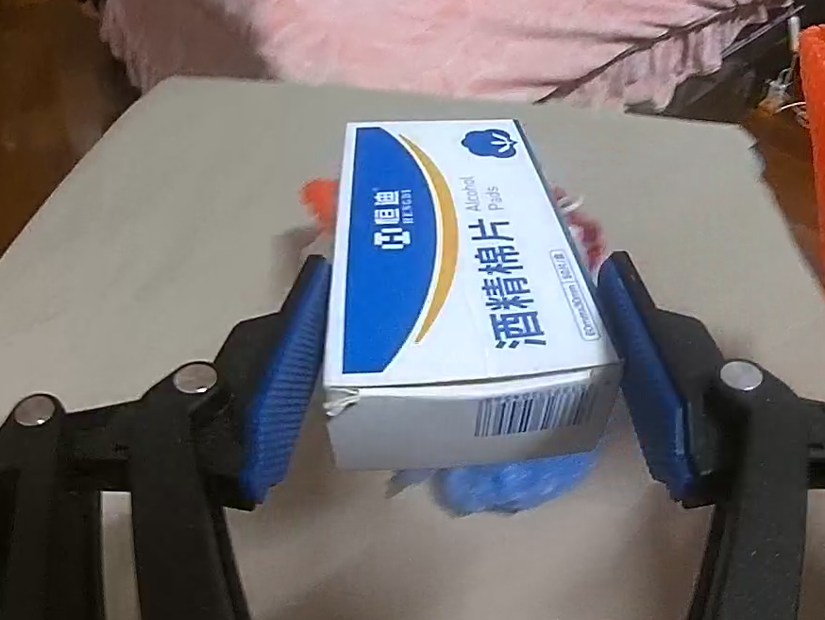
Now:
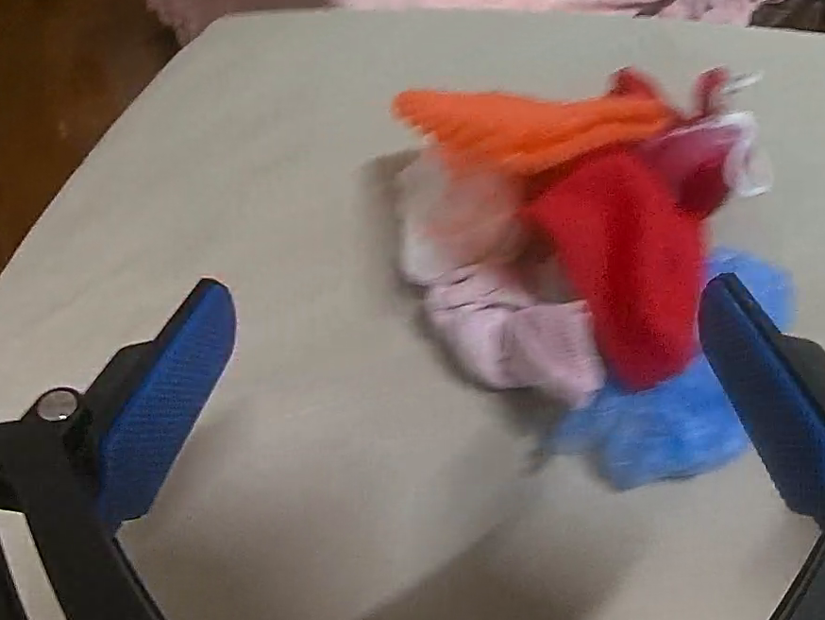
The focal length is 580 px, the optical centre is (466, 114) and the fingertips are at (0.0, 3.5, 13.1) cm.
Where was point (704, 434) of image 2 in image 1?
[524, 475]
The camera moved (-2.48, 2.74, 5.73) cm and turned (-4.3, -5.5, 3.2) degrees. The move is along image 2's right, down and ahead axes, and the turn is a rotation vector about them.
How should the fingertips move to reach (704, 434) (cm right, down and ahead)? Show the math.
Same point in image 1: (524, 475)
Lens distortion: too large to triangulate
Estimated depth ≈ 15.5 cm
Right of the camera ≈ 7.7 cm
Down from the camera ≈ 10.3 cm
Offset = (right, down, depth) − fingertips = (7.7, 10.3, 15.5) − (0.0, 3.5, 13.1) = (7.7, 6.8, 2.4) cm
Would the fingertips close on that exact spot? no
